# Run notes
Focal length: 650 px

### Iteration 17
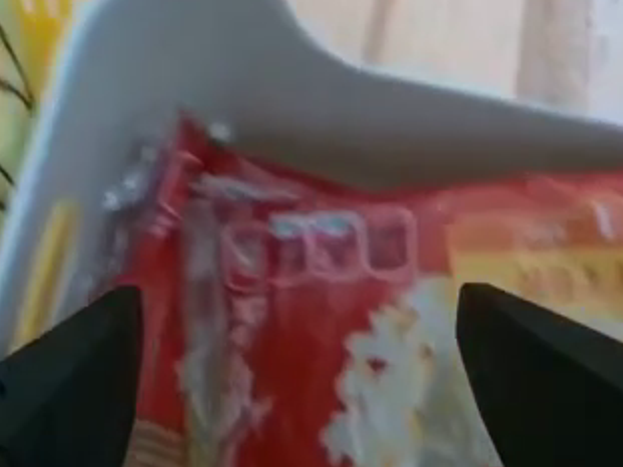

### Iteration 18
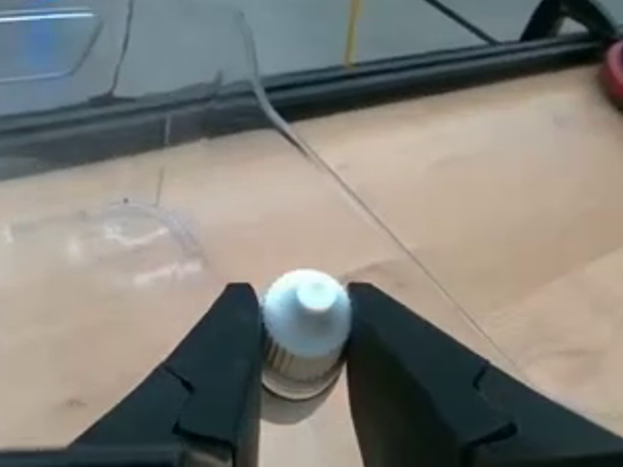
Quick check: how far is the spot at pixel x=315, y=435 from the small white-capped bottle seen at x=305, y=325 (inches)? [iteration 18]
Approximately 6.5 in.

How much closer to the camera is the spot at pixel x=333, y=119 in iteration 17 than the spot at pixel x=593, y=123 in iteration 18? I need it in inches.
13.9 in.

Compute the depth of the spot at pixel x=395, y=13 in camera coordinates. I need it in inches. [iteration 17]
Approximately 7.7 in.

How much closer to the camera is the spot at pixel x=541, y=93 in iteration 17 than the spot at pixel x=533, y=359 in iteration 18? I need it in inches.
4.2 in.

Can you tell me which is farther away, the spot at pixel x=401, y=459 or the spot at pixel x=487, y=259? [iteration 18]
The spot at pixel x=487, y=259.

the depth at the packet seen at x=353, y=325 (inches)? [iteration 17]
Approximately 5.0 in.

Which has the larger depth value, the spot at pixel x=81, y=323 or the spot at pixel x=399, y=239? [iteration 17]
The spot at pixel x=399, y=239.

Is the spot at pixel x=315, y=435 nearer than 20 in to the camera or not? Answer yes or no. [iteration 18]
Yes.

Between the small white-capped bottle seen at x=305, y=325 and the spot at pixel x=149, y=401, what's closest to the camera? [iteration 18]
The spot at pixel x=149, y=401.

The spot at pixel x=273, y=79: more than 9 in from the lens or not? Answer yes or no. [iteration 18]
Yes.

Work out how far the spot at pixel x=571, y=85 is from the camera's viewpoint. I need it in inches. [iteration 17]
Approximately 8.0 in.

